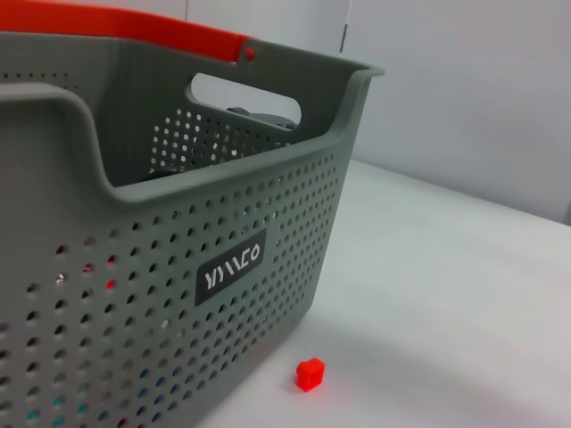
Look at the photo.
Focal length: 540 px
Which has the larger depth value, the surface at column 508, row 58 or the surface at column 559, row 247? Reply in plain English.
The surface at column 508, row 58, I'd say.
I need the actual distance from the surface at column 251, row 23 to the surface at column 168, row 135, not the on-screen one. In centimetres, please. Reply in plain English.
Close to 23.2 cm.
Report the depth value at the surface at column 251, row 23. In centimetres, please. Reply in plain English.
The camera is 64.8 cm from the surface at column 251, row 23.
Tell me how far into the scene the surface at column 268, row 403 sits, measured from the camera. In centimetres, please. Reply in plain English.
Close to 33.2 cm.
